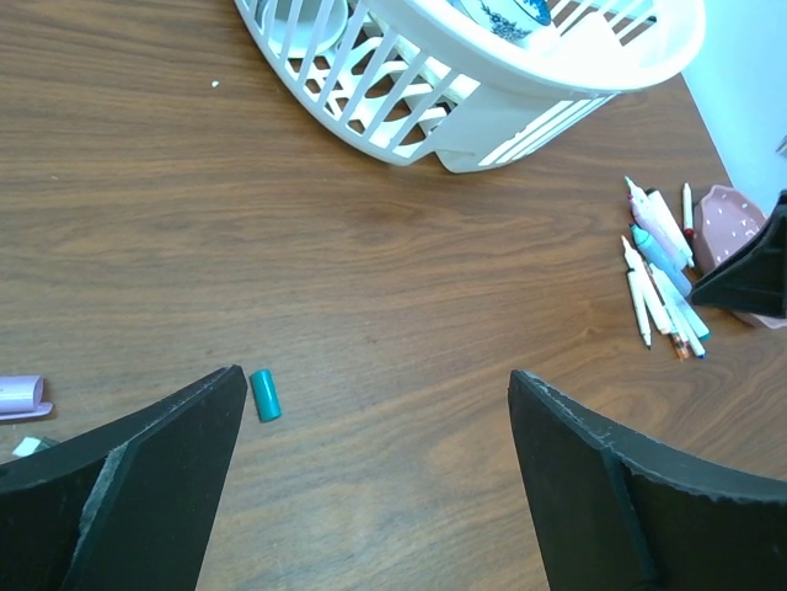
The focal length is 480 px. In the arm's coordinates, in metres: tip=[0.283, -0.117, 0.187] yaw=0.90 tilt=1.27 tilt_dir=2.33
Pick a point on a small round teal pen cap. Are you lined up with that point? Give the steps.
Small round teal pen cap: pixel (263, 388)
Going straight down, the gripper lands at: (264, 438)
Offset right in the image ≈ -0.005 m
Offset up in the image ≈ 0.029 m
Image right, in the arm's axes = (cos(yaw), sin(yaw)) = (cos(0.90), sin(0.90)) = (0.622, 0.783)
Image up, in the arm's axes = (-sin(yaw), cos(yaw)) = (-0.783, 0.622)
Move = offset right × image right + offset up × image up = -0.005 × (0.622, 0.783) + 0.029 × (-0.783, 0.622) = (-0.026, 0.014) m
New position = tip + move = (0.283, -0.117) + (-0.026, 0.014) = (0.257, -0.103) m
Distance to move = √((-0.026)² + 0.014²) = 0.030 m
Lined up (within 0.02 m)? 0.030 ≥ 0.02, so no
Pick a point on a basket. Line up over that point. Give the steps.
Basket: pixel (406, 79)
Going straight down, the gripper lands at: (264, 438)
Offset right in the image ≈ 0.046 m
Offset up in the image ≈ 0.214 m
Image right, in the arm's axes = (cos(yaw), sin(yaw)) = (cos(0.90), sin(0.90)) = (0.622, 0.783)
Image up, in the arm's axes = (-sin(yaw), cos(yaw)) = (-0.783, 0.622)
Move = offset right × image right + offset up × image up = 0.046 × (0.622, 0.783) + 0.214 × (-0.783, 0.622) = (-0.139, 0.169) m
New position = tip + move = (0.283, -0.117) + (-0.139, 0.169) = (0.144, 0.052) m
Distance to move = √((-0.139)² + 0.169²) = 0.219 m
Already lined up (within 0.02 m)? 0.219 ≥ 0.02, so no
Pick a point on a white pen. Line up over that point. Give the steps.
White pen: pixel (635, 264)
Going straight down, the gripper lands at: (264, 438)
Offset right in the image ≈ 0.367 m
Offset up in the image ≈ 0.198 m
Image right, in the arm's axes = (cos(yaw), sin(yaw)) = (cos(0.90), sin(0.90)) = (0.622, 0.783)
Image up, in the arm's axes = (-sin(yaw), cos(yaw)) = (-0.783, 0.622)
Move = offset right × image right + offset up × image up = 0.367 × (0.622, 0.783) + 0.198 × (-0.783, 0.622) = (0.073, 0.411) m
New position = tip + move = (0.283, -0.117) + (0.073, 0.411) = (0.356, 0.294) m
Distance to move = √(0.073² + 0.411²) = 0.417 m
Already lined up (within 0.02 m)? 0.417 ≥ 0.02, so no
